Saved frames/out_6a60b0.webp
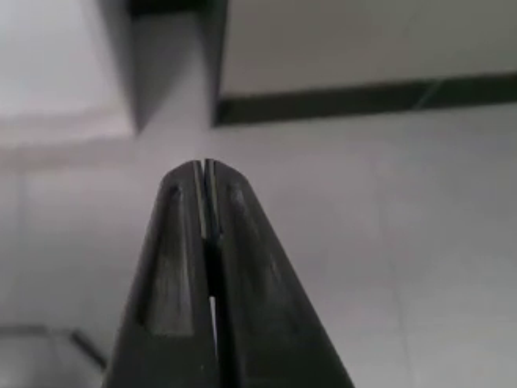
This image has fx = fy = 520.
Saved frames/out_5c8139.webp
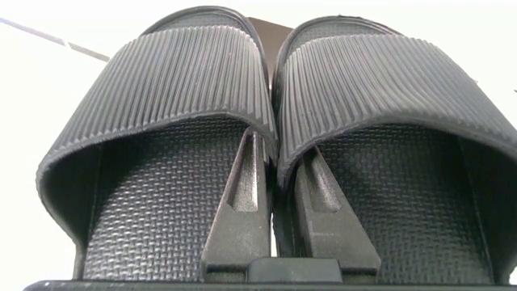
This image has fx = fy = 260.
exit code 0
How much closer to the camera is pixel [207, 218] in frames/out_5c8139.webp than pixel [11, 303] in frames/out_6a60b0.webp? 0.841m
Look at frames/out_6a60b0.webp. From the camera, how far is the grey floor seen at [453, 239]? 1.169m
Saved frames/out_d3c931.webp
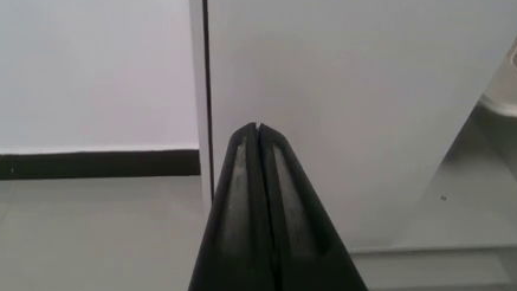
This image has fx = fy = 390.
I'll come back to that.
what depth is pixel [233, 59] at 0.312m
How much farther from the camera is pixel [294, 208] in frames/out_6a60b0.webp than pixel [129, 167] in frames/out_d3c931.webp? 0.316m
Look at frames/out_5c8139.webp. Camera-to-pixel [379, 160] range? 0.144m
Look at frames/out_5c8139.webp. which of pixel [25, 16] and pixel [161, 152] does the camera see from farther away pixel [25, 16]
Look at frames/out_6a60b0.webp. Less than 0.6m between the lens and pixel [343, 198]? no
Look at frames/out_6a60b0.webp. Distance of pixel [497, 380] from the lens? 1.130m
